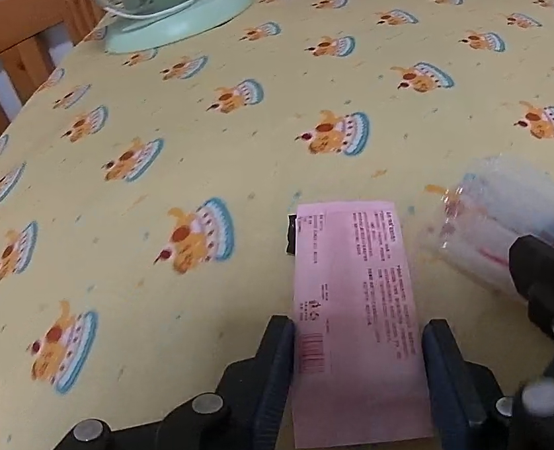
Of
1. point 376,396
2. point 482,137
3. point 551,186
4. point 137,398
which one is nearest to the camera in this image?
point 376,396

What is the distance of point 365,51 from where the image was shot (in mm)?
269

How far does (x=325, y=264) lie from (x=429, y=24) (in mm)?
260

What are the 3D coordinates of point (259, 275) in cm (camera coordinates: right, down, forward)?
(-0.7, 1.9, 15.5)

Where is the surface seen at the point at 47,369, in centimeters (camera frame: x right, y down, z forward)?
(-9.9, 5.9, 14.3)

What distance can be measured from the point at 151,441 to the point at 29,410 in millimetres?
98

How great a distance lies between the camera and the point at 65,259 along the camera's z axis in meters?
0.18

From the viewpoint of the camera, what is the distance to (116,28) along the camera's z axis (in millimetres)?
393

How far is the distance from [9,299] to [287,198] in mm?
152

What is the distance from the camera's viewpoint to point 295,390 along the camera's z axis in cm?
11.3

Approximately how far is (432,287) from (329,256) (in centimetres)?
3.8

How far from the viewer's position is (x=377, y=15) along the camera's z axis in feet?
1.04

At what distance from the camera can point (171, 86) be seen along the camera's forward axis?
0.28 metres

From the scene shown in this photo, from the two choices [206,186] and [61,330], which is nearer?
[61,330]

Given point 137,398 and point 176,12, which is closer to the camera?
point 137,398

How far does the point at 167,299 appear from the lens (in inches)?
6.13

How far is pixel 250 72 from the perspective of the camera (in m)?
0.28

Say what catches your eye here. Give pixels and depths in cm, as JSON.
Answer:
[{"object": "pink packet", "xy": [361, 317], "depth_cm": 12.3}, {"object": "tabletop", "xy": [219, 132], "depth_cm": 22.7}]
